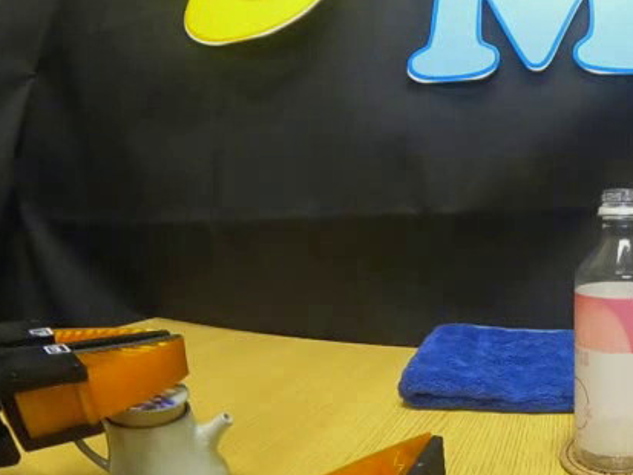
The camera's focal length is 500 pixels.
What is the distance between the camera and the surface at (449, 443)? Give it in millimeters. That's 322 mm.
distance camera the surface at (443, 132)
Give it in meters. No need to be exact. 0.56 m.
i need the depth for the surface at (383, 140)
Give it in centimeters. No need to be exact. Somewhere near 59 cm.
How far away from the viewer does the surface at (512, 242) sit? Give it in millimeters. It's roughly 528 mm from the lens.
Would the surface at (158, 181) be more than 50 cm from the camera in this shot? yep
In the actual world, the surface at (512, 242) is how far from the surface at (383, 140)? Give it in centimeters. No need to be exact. Roughly 21 cm in a straight line.
